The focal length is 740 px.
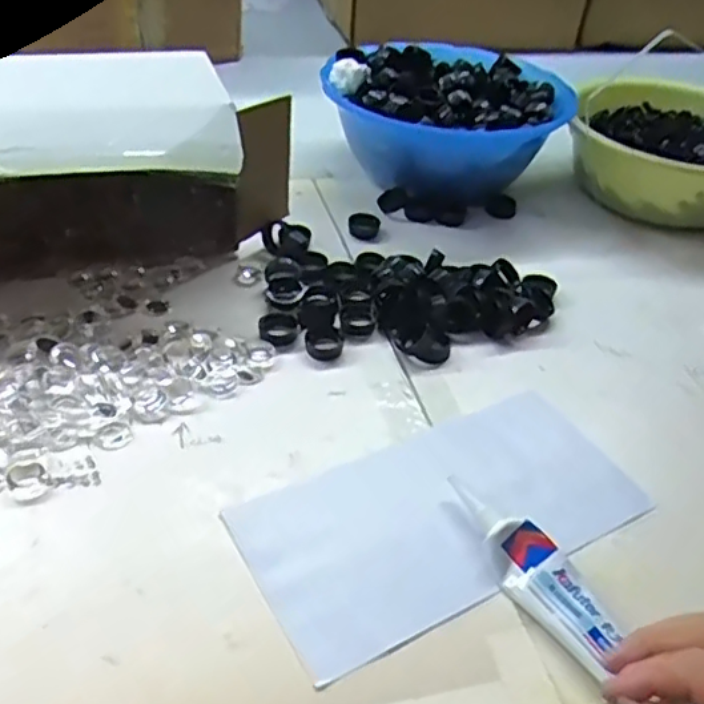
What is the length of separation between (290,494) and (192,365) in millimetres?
129

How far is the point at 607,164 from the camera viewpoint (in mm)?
705

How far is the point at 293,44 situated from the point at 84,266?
0.595 meters

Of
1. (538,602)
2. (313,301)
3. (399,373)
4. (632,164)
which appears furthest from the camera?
(632,164)

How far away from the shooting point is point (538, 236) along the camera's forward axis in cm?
67.4

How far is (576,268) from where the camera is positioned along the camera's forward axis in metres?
0.629

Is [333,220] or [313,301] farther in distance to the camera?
[333,220]

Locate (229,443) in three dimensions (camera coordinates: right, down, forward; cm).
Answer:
(-7.6, 5.7, 46.3)

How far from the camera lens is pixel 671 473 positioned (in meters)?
0.503

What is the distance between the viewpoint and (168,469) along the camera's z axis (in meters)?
0.444

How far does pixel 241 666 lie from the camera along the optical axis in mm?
357

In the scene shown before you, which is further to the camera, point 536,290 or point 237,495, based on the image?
point 536,290

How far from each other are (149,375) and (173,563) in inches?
5.86

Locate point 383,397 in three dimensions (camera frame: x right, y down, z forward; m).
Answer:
(0.022, 0.031, 0.505)

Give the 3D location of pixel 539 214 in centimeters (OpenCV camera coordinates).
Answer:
(18.0, -13.1, 71.1)

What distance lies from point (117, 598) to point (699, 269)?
22.41 inches

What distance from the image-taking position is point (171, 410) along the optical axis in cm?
48.2

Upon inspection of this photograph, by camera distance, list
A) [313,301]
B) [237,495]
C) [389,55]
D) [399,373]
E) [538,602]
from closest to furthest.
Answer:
[538,602]
[237,495]
[399,373]
[313,301]
[389,55]

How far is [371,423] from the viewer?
1.587 ft

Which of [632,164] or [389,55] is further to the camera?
[389,55]

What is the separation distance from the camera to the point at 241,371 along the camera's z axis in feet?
1.679

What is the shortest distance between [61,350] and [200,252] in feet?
0.528

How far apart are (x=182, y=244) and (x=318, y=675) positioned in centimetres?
38.7
